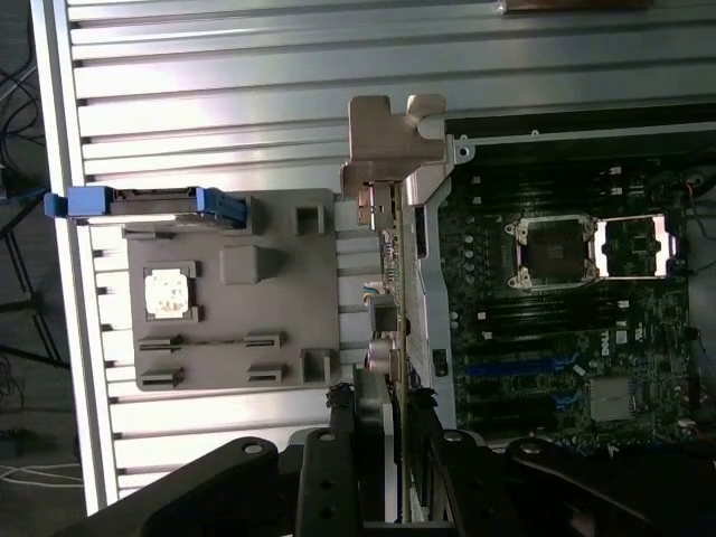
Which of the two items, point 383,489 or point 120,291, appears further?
point 120,291

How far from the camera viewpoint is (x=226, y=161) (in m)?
0.466

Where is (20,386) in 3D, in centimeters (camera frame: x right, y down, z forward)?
(-100.8, 33.7, 130.6)

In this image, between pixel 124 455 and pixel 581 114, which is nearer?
pixel 581 114

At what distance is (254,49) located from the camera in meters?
0.460

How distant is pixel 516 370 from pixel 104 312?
1.452ft

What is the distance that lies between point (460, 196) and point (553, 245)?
0.359ft

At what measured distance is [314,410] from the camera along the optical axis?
479mm

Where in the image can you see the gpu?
(389,280)

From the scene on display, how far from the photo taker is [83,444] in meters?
0.476

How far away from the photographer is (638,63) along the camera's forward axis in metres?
0.468

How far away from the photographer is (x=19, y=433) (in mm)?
1312

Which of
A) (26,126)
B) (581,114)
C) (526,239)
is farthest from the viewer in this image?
(26,126)

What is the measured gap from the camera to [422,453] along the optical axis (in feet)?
0.367

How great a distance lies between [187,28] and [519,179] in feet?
1.249

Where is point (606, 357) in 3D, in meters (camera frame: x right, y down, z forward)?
(0.265, 0.088, 0.463)

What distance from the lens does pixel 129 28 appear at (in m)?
0.458

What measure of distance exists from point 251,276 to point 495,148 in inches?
7.91
